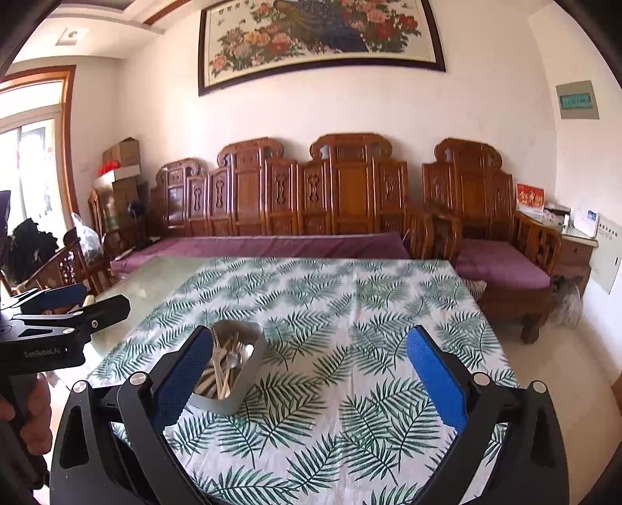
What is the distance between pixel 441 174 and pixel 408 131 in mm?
339

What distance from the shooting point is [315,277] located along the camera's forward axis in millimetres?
764

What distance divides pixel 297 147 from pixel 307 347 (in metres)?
1.354

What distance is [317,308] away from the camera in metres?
0.615

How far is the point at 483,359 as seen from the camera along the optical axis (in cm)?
37.3

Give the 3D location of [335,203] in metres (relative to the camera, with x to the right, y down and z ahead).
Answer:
(0.160, -0.363, 1.450)

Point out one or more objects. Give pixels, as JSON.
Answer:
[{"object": "blown-out window", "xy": [27, 155]}]

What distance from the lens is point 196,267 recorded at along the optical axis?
0.905 m

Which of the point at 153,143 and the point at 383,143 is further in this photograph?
the point at 153,143

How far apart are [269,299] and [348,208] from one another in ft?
3.115

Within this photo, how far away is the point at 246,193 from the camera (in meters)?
1.569

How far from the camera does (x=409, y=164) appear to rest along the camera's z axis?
134.0cm

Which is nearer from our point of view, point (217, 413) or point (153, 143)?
point (217, 413)

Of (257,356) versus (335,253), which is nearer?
(257,356)

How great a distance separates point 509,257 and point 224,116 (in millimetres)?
2063

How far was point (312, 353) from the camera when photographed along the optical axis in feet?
1.543

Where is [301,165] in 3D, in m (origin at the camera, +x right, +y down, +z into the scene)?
(-0.054, -0.624, 1.453)

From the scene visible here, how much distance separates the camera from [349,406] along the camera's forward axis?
0.345 meters
